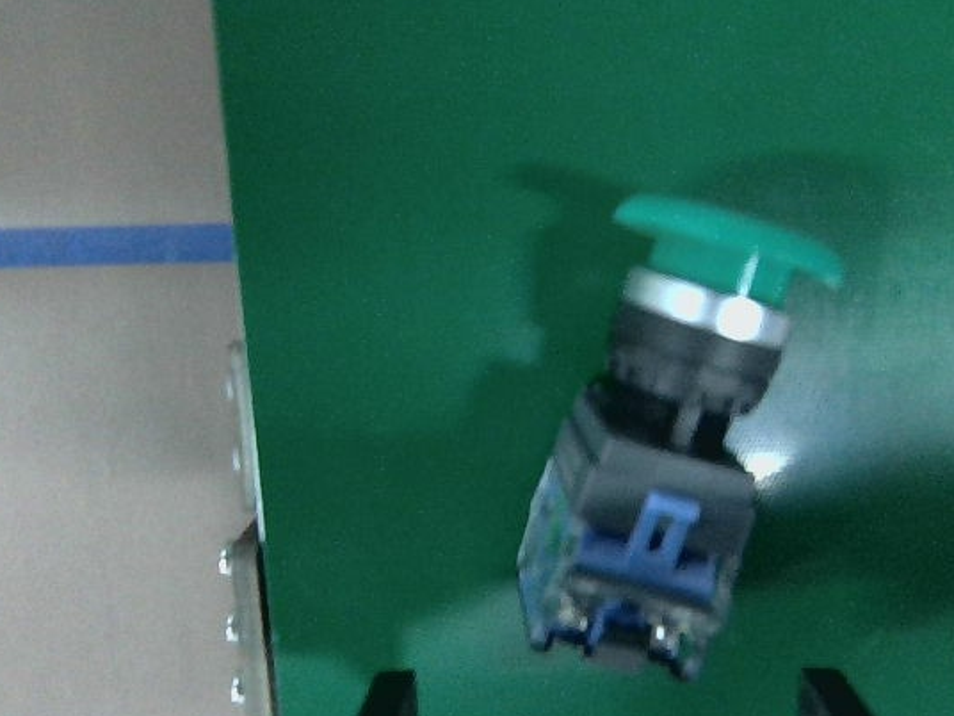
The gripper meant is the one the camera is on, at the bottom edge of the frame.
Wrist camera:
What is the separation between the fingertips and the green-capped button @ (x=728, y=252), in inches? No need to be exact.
About 3 in.
